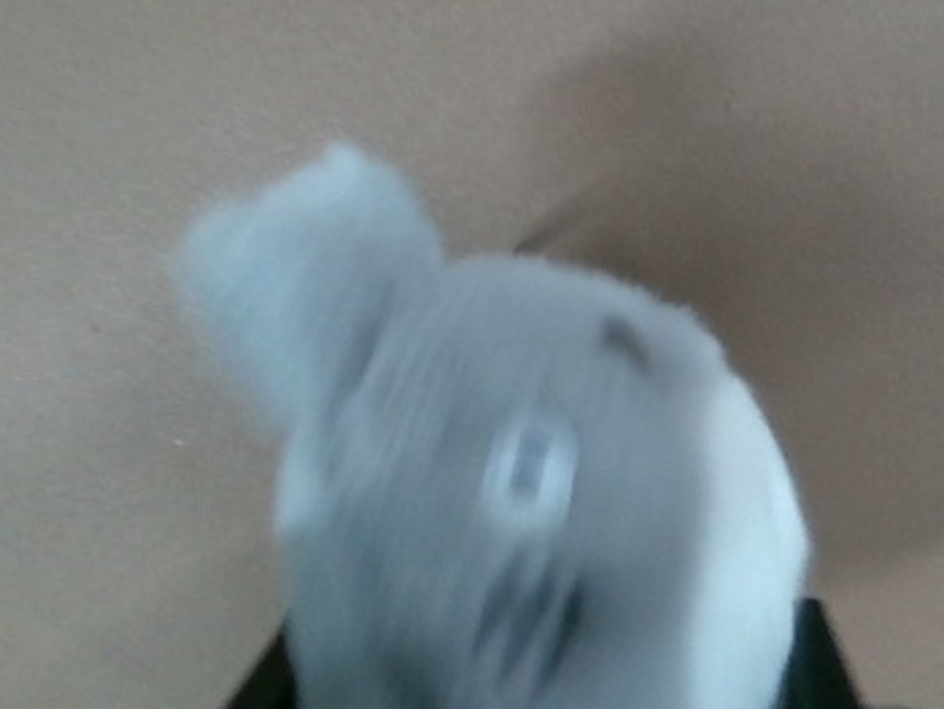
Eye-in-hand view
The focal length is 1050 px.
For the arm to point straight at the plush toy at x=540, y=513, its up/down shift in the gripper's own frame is 3.5 centimeters up.
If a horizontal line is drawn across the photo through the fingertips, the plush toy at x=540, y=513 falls above it.
